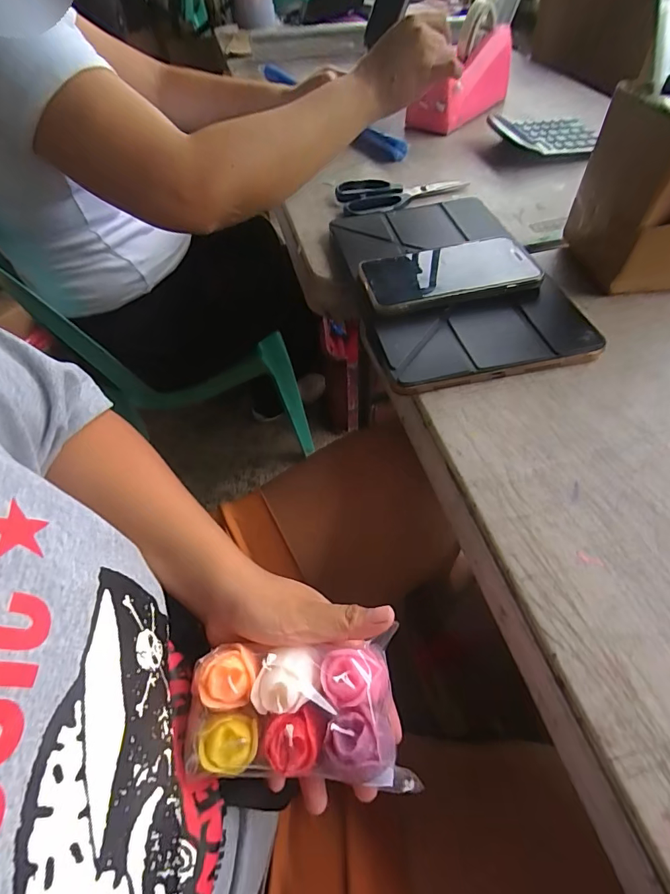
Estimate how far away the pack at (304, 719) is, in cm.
23.9
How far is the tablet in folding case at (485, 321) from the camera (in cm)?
42.3
